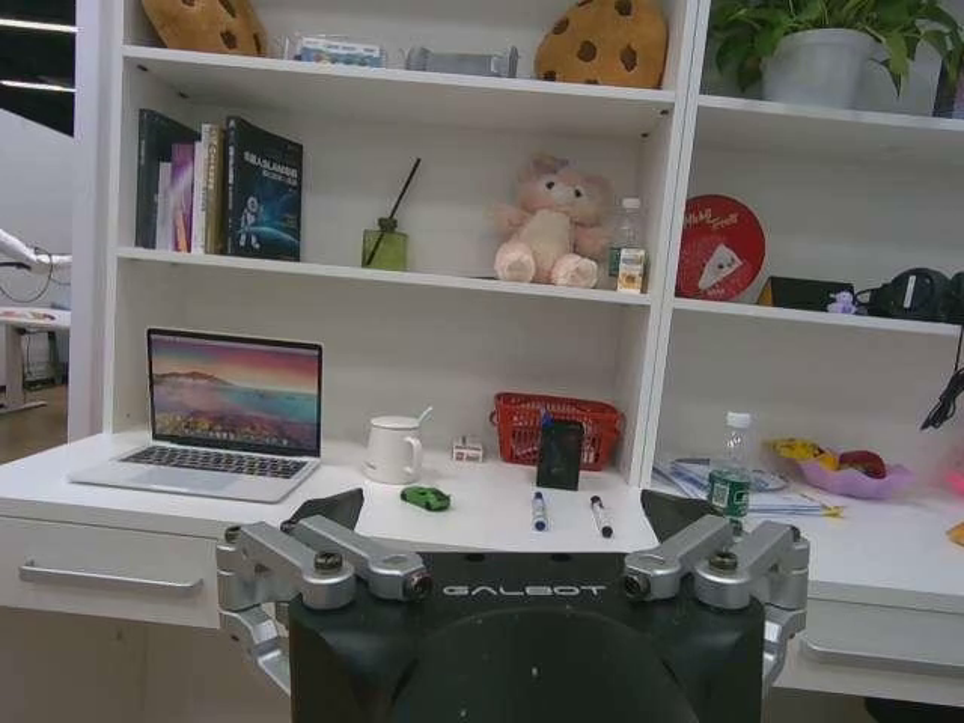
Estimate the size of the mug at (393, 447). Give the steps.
Actual span ≈ 10.3 cm
Edge pixels: (390, 482), (397, 416)
Span in the image = sqrt((397 - 390)^2 + (482 - 416)^2) = 66 px
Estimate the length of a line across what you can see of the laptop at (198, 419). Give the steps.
Actual span ≈ 23.5 cm
Edge pixels: (191, 495), (207, 333)
Span in the image = sqrt((207 - 191)^2 + (495 - 333)^2) = 163 px
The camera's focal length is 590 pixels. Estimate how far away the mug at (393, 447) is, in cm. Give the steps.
Distance = focal length * actual span / span in the image = 590 * 10.3 / 66 = 92.1 cm
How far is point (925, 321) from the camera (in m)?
1.009
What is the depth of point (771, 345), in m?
1.228
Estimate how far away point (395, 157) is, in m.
1.208
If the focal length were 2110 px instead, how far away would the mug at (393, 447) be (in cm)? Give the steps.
Distance = focal length * actual span / span in the image = 2110 * 10.3 / 66 = 329.3 cm
